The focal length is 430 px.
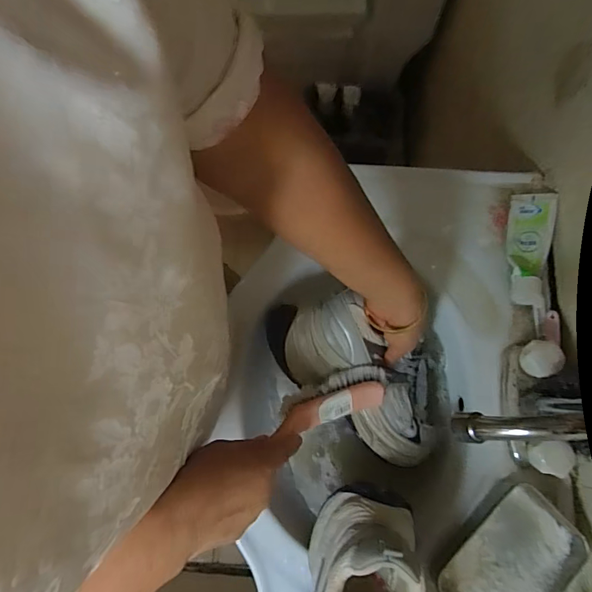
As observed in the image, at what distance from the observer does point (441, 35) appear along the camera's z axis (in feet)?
3.178

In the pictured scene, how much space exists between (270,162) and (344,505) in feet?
1.136

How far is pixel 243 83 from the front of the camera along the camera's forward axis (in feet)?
0.700

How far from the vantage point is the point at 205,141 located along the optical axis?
0.226m

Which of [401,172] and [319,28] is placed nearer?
[401,172]

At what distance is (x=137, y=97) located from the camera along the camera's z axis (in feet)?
0.457

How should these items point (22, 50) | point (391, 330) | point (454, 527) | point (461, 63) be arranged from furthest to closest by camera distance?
point (461, 63) → point (454, 527) → point (391, 330) → point (22, 50)

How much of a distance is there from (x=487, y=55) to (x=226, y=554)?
1322 mm

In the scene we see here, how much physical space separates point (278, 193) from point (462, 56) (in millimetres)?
864

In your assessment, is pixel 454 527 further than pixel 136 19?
Yes

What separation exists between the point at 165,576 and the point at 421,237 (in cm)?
45.0

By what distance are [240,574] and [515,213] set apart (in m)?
1.036

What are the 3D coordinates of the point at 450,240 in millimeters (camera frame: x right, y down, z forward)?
(195, -70, 545)

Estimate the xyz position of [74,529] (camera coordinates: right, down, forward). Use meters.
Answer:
(-0.092, 0.097, 0.180)

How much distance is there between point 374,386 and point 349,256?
16.4 cm

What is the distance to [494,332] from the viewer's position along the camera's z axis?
1.727 ft

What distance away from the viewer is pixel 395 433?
50.2 centimetres

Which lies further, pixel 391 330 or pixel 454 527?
pixel 454 527

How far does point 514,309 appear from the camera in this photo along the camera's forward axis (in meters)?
0.532

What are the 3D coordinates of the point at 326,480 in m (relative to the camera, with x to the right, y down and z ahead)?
(0.038, 0.227, 0.532)

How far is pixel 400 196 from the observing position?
0.552m

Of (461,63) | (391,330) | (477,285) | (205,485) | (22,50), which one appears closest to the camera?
(22,50)

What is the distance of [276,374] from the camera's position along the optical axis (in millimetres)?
544
